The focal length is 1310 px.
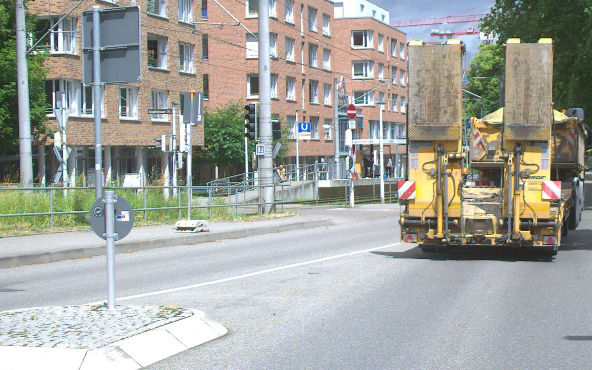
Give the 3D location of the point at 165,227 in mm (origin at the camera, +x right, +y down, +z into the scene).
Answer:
(-2769, 903, 27783)

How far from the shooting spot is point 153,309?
1366 centimetres

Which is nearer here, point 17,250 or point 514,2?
point 17,250

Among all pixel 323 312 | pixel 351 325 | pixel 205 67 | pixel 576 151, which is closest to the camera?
pixel 351 325

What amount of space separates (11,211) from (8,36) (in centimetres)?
2874

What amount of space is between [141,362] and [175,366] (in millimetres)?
381

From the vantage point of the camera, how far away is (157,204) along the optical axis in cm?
3158

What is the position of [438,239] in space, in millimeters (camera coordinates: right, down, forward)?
(2239, 848, 20658)

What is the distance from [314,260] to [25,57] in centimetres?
3331

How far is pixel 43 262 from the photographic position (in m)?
19.6

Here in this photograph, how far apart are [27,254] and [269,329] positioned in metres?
8.44

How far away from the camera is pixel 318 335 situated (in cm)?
1182

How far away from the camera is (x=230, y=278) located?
17767mm

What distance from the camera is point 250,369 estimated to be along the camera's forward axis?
983 centimetres

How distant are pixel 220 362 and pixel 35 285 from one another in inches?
271

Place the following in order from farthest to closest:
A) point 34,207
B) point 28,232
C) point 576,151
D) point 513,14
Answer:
point 513,14, point 576,151, point 34,207, point 28,232

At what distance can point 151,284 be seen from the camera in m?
17.0

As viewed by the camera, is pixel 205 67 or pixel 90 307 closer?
pixel 90 307

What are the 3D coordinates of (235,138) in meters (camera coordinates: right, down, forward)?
(-3.53, -2.69, 77.01)

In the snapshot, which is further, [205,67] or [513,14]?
[205,67]

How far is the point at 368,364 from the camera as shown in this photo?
10.2m

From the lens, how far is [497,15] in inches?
1916

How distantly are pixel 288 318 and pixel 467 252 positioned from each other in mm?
10496
